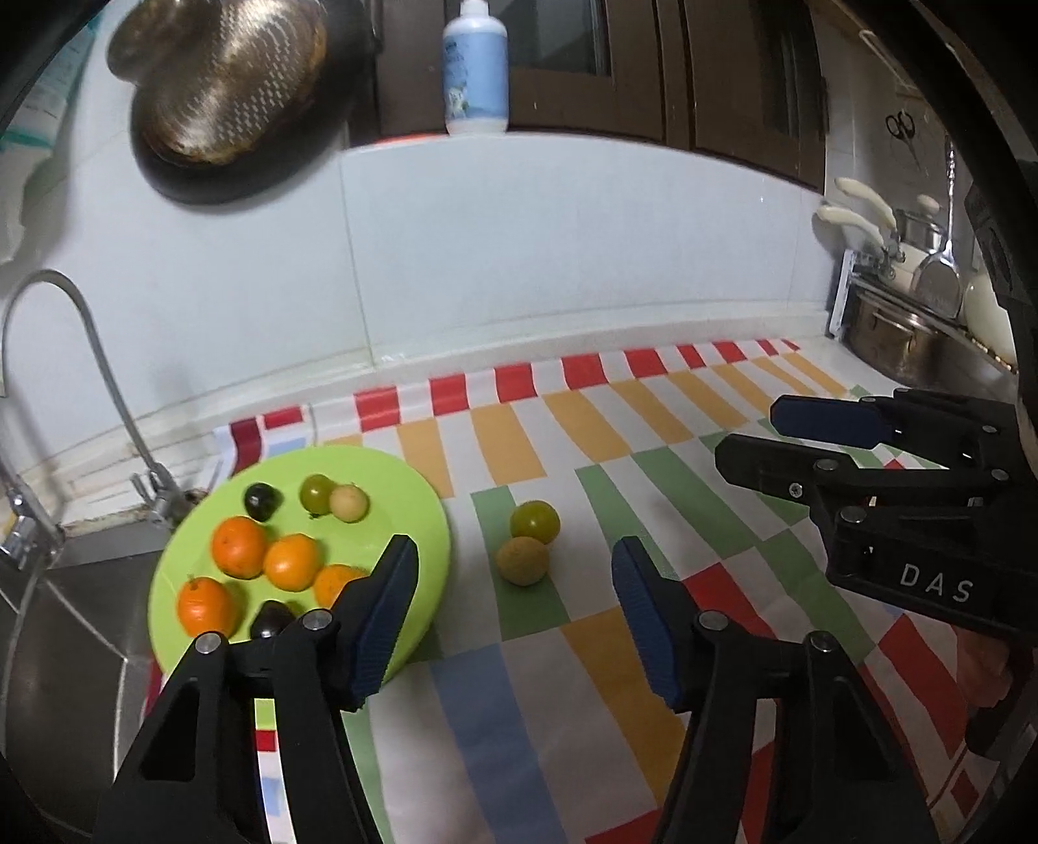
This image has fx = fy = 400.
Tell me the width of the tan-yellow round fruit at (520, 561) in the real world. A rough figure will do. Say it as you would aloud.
Three centimetres.
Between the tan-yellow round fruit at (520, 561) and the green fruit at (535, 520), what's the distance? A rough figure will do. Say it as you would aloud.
Three centimetres.
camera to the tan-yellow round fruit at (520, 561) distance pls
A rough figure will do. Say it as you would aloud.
Twenty centimetres.
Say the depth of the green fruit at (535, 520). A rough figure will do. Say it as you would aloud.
Twenty-three centimetres.
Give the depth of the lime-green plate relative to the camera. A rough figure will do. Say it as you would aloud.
Twenty-five centimetres.
